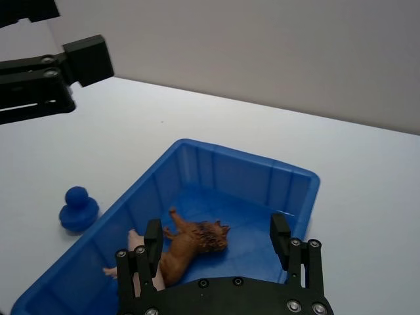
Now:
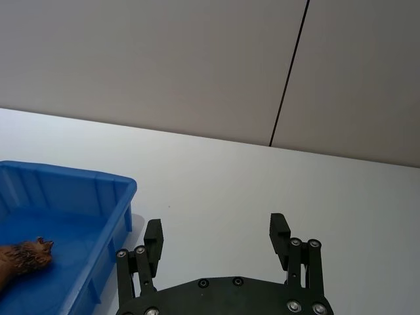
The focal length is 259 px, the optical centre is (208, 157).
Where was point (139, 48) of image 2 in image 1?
[309, 17]
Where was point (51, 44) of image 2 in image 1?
[213, 21]
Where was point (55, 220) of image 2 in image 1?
[222, 202]
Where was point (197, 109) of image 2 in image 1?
[369, 91]
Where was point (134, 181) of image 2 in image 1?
[316, 176]
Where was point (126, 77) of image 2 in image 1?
[286, 53]
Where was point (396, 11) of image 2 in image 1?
out of view
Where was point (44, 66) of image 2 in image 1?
[203, 44]
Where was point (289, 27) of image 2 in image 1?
out of view
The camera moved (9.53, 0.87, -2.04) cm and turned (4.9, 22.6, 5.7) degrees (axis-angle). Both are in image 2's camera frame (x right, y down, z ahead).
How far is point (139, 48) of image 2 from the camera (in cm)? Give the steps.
In image 1: (309, 17)
Lens distortion: small
Without the rotation = (309, 17) rotated by (-4.9, -22.6, -5.7) degrees = (189, 48)
Parallax in x = 189 - 139 = 50 px
Pixels from centre = 189 - 208 = -19 px
Depth = (focal length * move right - pixels from centre * move ahead) / parallax = (259 * 9.53 - (-19) * (-2.04)) / 50 = (2468.27 - 38.76) / 50 = 2429.51 / 50 = 48.6 cm
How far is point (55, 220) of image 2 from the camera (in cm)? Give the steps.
In image 1: (222, 202)
Lens distortion: small
Without the rotation = (222, 202) rotated by (-4.9, -22.6, -5.7) degrees = (122, 232)
Parallax in x = 122 - 55 = 67 px
Pixels from centre = 122 - 208 = -86 px
Depth = (focal length * move right - pixels from centre * move ahead) / parallax = (259 * 9.53 - (-86) * (-2.04)) / 67 = (2468.27 - 175.44) / 67 = 2292.83 / 67 = 34.2 cm
